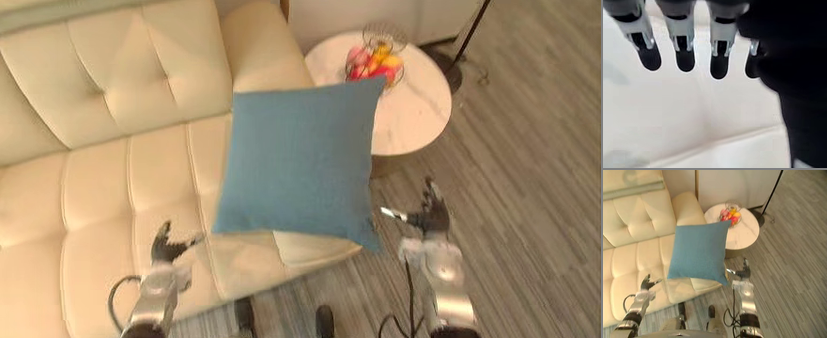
[request] Please tell me the depth of the spot at pixel (751, 107) as seen from the camera. Measure in centimetres. Answer in JSON.
[reply] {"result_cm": 35.8}
[request] Tell me how far it is between the spot at pixel (715, 137) and the spot at pixel (684, 32). Measure in centimetres. Answer in JSON.
[reply] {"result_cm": 17.1}
[request] The spot at pixel (688, 60): more than 8 centimetres from the lens or not? Answer in JSON.
[reply] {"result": true}
[request] Q: distance between the spot at pixel (688, 60) and the spot at pixel (680, 27)? Measure in centimetres. Answer in JSON.
[reply] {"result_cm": 3.7}
[request] At what distance from the camera does the spot at pixel (658, 129) appear? Measure in centimetres. Answer in JSON.
[reply] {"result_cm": 24.4}
[request] How do the spot at pixel (715, 137) and the spot at pixel (684, 32) compare, which is closer to the camera? Answer in JSON.
[reply] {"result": "spot at pixel (684, 32)"}
